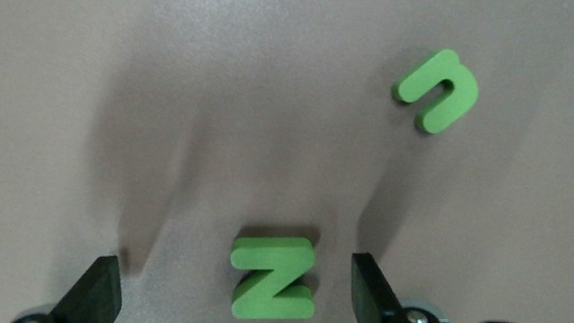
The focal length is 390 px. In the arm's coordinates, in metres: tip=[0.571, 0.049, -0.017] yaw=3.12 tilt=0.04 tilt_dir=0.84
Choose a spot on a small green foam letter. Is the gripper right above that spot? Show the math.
Small green foam letter: at (267, 296)
Going straight down, the gripper lands at: (236, 260)
Gap right in the image ≈ 0.013 m
Gap up in the image ≈ -0.006 m
Image right, in the arm's axes = (cos(yaw), sin(yaw)) = (cos(3.12), sin(3.12)) = (-1.000, 0.022)
Image up, in the arm's axes = (-sin(yaw), cos(yaw)) = (-0.022, -1.000)
Move = gap right × image right + gap up × image up = 0.013 × (-1.000, 0.022) + (-0.006) × (-0.022, -1.000) = (-0.013, 0.006) m
New position = tip + move = (0.571, 0.049) + (-0.013, 0.006) = (0.558, 0.055) m
Distance to move = √((-0.013)² + 0.006²) = 0.014 m
Lined up (within 0.02 m)? 0.014 < 0.02, so yes
